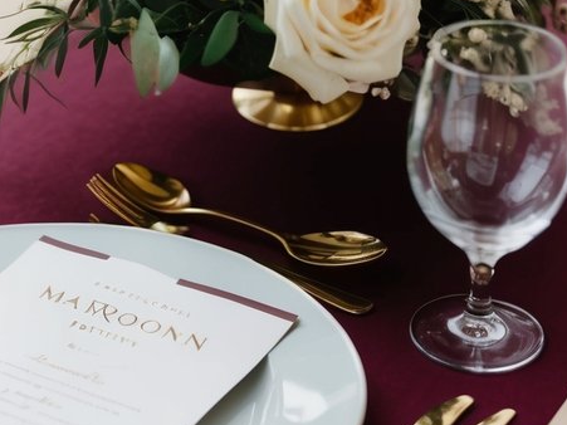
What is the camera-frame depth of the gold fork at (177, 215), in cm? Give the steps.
Edges: (87, 181), (367, 265)
True size across the line of sight ≈ 18.7 cm
Size in the image = √((367 − 87)² + (265 − 181)²) = 292 px
Focal length ≈ 1690 px
Depth = focal length × true size ÷ size in the image = 1690 × 18.7 ÷ 292 = 108.2 cm
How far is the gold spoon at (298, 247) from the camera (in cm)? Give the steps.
Edges: (111, 178), (379, 259)
True size across the line of sight ≈ 18.0 cm
Size in the image = √((379 − 111)² + (259 − 178)²) = 280 px
Depth = focal length × true size ÷ size in the image = 1690 × 18.0 ÷ 280 = 108.6 cm
